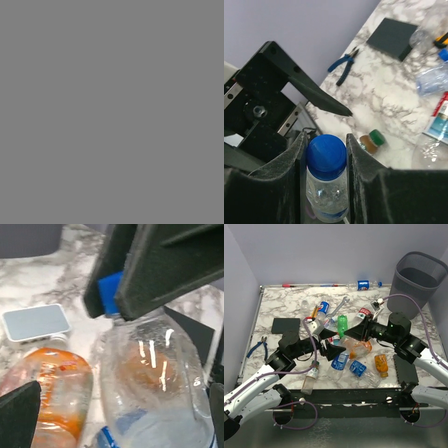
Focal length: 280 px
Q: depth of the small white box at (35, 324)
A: 49.3 cm
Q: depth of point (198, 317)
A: 62.9 cm
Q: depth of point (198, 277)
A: 13.8 cm
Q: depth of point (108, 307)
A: 13.5 cm
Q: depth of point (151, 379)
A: 13.0 cm
